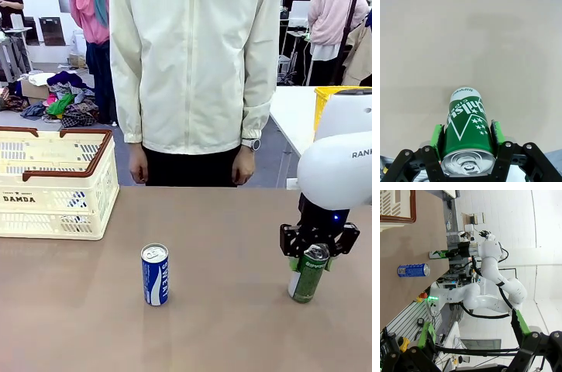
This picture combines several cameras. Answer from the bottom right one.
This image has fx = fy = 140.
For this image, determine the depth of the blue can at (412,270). 21.6 in.
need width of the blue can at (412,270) 2.0 in.
